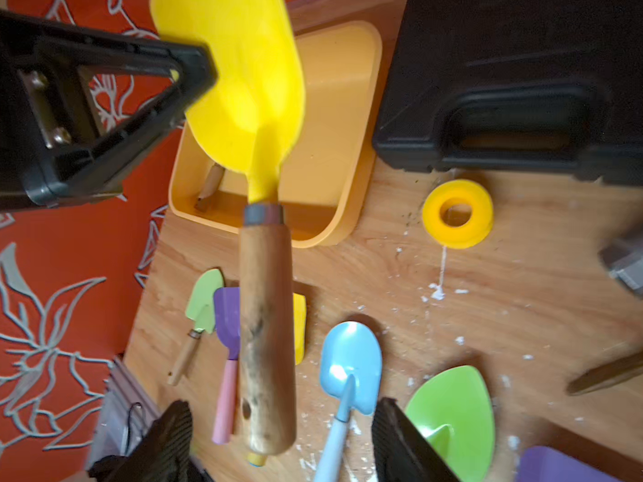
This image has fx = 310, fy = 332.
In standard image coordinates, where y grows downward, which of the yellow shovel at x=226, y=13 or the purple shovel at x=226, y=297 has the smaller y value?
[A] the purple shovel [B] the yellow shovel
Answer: B
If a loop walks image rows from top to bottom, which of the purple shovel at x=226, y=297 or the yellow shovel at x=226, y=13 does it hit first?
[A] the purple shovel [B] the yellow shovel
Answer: B
